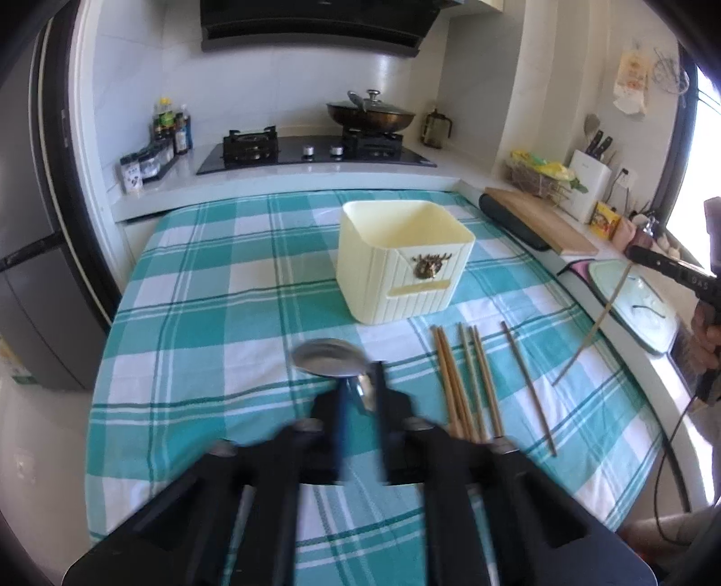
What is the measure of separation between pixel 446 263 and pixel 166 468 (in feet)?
1.322

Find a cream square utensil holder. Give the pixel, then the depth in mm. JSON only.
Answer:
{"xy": [403, 259], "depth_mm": 309}

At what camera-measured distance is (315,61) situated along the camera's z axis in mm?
823

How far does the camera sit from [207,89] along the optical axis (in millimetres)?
758

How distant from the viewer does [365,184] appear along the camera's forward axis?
703 millimetres

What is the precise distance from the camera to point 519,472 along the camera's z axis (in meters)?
0.054

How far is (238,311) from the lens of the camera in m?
0.365

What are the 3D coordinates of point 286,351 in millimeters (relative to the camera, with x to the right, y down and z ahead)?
(-87, 65, 328)

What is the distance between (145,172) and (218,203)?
0.960ft

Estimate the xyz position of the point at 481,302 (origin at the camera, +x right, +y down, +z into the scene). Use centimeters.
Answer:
(20.9, 0.7, 43.7)

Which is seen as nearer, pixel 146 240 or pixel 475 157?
pixel 146 240

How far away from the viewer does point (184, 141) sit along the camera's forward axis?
785 millimetres

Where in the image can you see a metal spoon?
(327, 356)

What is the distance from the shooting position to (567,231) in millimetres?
558

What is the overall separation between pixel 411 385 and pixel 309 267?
0.252 m

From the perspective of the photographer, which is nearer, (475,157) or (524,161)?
(524,161)

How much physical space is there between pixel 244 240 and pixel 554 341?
23.38 inches

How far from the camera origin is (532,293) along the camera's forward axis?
18.55 inches

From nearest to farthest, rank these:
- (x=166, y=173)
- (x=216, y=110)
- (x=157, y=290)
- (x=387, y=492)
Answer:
1. (x=387, y=492)
2. (x=157, y=290)
3. (x=166, y=173)
4. (x=216, y=110)
